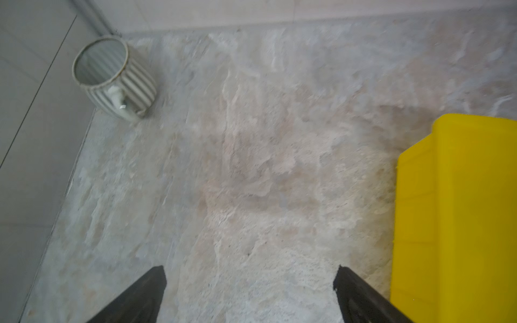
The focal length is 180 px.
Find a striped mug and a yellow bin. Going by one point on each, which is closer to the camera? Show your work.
Striped mug: at (108, 88), depth: about 24.4 cm
Yellow bin: at (455, 273), depth: about 14.1 cm
Depths: 14.1 < 24.4
Closer to the camera: yellow bin
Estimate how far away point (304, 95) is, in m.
0.292
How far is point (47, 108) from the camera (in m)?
0.280
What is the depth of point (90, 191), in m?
0.274
